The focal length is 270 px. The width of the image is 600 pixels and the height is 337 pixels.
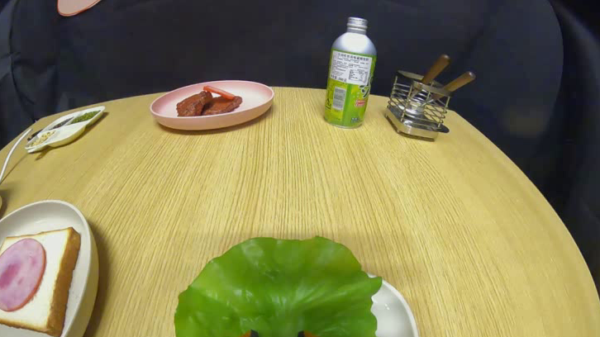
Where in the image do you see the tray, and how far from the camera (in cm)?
(400, 333), 13.0 cm

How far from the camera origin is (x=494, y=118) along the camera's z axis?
636mm

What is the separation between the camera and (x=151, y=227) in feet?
0.676

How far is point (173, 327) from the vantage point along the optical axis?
13.0 centimetres

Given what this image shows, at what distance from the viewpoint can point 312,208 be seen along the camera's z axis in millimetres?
248

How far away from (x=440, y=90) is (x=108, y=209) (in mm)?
460

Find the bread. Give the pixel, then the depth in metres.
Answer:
(53, 296), 0.107 metres

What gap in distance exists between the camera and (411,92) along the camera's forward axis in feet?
1.236

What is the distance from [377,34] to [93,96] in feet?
2.671

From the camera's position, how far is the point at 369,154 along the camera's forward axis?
0.355 meters

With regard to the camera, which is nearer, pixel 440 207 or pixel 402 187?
pixel 440 207

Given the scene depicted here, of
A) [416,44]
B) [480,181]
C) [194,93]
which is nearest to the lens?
[480,181]

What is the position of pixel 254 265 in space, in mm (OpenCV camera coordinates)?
(-27, 65, 147)

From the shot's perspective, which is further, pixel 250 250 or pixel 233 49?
pixel 233 49

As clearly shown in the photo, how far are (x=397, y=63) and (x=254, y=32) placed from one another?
1.121 feet

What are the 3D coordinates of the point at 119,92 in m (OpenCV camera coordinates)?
(-0.507, -0.295, 0.642)

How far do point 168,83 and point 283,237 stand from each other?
0.634m

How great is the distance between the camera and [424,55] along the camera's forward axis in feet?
1.879

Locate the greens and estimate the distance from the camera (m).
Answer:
[276,291], 0.138 m

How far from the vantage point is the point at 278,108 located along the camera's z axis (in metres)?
0.481
